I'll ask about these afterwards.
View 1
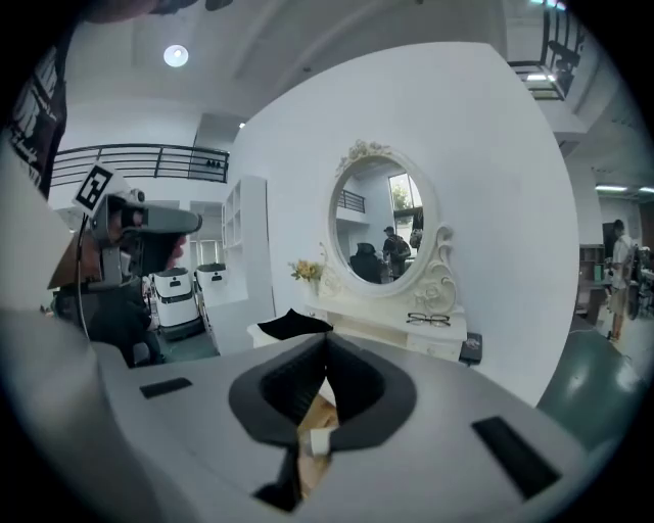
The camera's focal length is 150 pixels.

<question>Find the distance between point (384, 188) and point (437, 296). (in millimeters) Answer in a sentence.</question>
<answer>A string stretched from point (384, 188) to point (437, 296) would measure 466 millimeters.</answer>
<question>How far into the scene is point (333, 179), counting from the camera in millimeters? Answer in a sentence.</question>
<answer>Point (333, 179) appears at a camera distance of 736 millimeters.</answer>
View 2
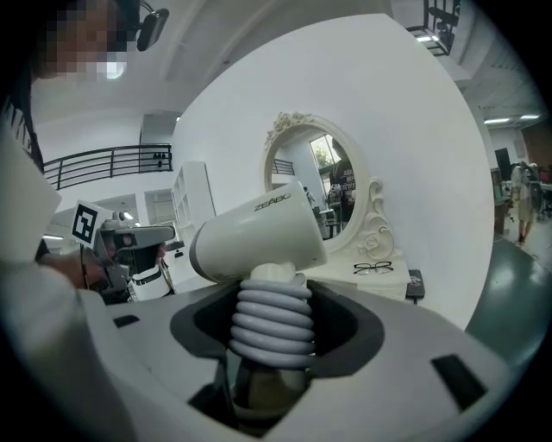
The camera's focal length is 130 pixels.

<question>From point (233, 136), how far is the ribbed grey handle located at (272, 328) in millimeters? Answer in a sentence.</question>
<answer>The Euclidean distance from point (233, 136) to the ribbed grey handle located at (272, 328) measures 1082 millimeters.</answer>
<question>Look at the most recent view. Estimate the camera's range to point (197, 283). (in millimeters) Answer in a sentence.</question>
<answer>The depth of point (197, 283) is 1068 millimeters.</answer>
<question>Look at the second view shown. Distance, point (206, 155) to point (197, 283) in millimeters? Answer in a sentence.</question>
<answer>From point (206, 155) to point (197, 283) it is 1308 millimeters.</answer>
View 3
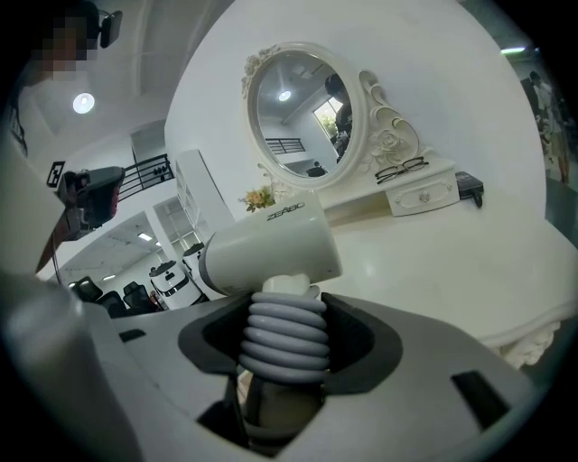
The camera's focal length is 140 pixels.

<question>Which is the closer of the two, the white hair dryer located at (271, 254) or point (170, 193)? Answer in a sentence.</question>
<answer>Between the white hair dryer located at (271, 254) and point (170, 193), the one closer to the camera is the white hair dryer located at (271, 254).</answer>
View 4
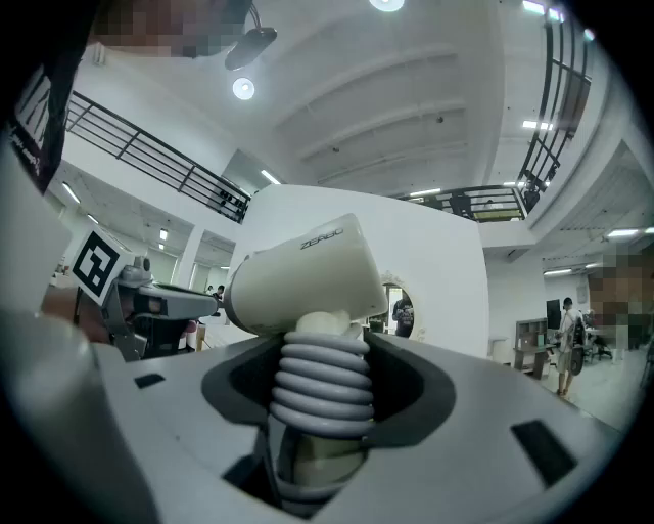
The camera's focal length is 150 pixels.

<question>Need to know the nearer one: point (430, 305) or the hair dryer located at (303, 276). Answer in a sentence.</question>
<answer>In the comparison between point (430, 305) and the hair dryer located at (303, 276), the closer to the camera is the hair dryer located at (303, 276).</answer>
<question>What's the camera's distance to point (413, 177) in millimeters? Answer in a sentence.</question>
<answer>Seen from the camera, point (413, 177) lies at a depth of 4541 millimeters.</answer>
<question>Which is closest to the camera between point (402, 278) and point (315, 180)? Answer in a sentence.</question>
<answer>Looking at point (402, 278) and point (315, 180), what sits nearer the lens is point (402, 278).</answer>
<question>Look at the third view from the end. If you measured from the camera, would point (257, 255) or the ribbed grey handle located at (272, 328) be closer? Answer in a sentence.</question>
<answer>Of point (257, 255) and the ribbed grey handle located at (272, 328), the shallower in depth is the ribbed grey handle located at (272, 328).</answer>
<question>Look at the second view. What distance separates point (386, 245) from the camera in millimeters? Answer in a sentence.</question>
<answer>Relative to the camera, point (386, 245) sits at a depth of 388 millimeters.</answer>
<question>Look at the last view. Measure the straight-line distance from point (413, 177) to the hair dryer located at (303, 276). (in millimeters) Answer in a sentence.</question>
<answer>The 3D distance between point (413, 177) and the hair dryer located at (303, 276) comes to 6095 millimeters.</answer>
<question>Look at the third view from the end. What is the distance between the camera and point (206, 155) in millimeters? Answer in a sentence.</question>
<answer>Along the camera's viewing axis, point (206, 155) is 1222 millimeters out.</answer>
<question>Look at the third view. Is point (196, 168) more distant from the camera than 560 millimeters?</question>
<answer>Yes.</answer>
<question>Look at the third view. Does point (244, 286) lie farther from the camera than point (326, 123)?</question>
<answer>No.</answer>
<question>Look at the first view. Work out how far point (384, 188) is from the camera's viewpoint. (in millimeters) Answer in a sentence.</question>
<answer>From where the picture was taken, point (384, 188) is about 594 millimeters away.</answer>
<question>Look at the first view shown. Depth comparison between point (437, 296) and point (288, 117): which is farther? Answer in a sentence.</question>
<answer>From the camera's viewpoint, the farther of point (437, 296) and point (288, 117) is point (288, 117).</answer>
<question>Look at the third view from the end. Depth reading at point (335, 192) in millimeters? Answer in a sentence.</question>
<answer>In camera coordinates, point (335, 192) has a depth of 517 millimeters.</answer>
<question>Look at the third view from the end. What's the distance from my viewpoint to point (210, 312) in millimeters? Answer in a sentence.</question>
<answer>The z-distance from the camera to point (210, 312) is 62 millimeters.</answer>
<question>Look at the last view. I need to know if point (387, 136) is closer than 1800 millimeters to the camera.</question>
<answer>No.</answer>
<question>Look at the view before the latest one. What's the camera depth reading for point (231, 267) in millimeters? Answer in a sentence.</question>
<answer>Measured from the camera, point (231, 267) is 103 millimeters away.</answer>
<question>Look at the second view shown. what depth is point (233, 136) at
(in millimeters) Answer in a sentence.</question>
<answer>The scene depth at point (233, 136) is 850 millimeters.</answer>
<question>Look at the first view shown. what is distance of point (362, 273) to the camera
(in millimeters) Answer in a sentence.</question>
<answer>The estimated depth of point (362, 273) from the camera is 716 millimeters.</answer>
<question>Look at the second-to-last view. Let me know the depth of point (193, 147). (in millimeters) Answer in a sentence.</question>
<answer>The distance between the camera and point (193, 147) comes out to 1205 millimeters.</answer>
